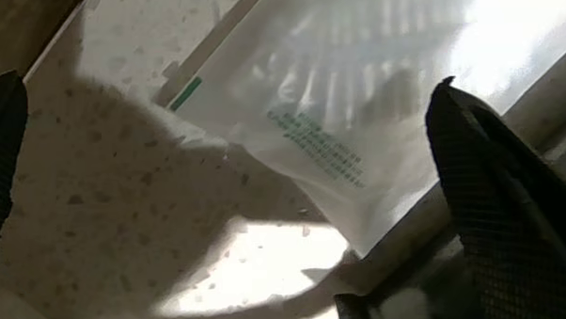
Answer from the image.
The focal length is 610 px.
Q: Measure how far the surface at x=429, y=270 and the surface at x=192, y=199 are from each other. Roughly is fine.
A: about 7 centimetres
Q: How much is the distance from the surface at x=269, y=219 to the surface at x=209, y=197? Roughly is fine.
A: about 2 centimetres
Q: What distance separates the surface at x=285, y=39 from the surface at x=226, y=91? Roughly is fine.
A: about 2 centimetres
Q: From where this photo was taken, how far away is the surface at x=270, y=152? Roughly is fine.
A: about 17 centimetres
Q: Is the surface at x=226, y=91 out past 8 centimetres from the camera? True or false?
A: true
